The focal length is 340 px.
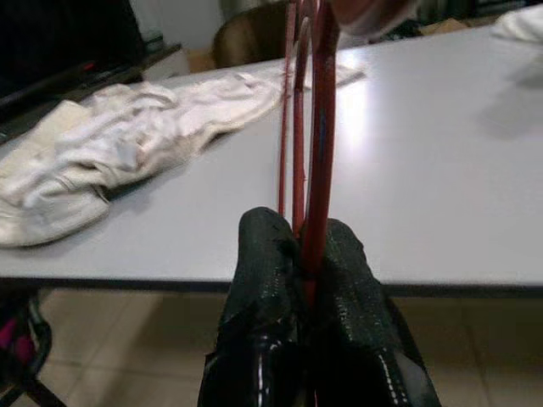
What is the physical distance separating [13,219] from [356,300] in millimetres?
364

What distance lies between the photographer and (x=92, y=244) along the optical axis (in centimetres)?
32.1

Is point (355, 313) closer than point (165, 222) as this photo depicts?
Yes

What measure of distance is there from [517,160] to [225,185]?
273mm

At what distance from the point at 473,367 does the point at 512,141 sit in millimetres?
731

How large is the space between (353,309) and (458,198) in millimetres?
254

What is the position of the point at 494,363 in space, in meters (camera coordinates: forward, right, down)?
(0.837, 0.531, 0.394)

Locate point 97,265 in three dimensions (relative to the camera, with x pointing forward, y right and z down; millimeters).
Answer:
(293, -151, 56)

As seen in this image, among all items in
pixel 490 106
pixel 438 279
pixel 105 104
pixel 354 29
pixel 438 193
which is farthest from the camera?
pixel 105 104

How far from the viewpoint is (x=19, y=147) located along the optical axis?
0.53 meters

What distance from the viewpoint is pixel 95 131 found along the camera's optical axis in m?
0.42

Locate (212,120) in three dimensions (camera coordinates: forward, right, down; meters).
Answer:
(0.492, -0.088, -0.114)

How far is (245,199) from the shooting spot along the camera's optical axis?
33.3 centimetres

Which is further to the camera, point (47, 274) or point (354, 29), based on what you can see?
point (47, 274)

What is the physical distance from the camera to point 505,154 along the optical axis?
12.43 inches

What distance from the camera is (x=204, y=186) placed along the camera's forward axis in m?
0.37

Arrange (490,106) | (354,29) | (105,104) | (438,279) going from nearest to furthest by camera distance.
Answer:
(354,29)
(438,279)
(490,106)
(105,104)

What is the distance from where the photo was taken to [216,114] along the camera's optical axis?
20.13 inches

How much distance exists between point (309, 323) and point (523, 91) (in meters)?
0.49

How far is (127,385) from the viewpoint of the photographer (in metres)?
0.92

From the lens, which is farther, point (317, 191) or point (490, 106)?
point (490, 106)

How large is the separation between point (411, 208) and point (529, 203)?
8.3 centimetres

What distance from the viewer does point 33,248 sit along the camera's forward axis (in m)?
0.34
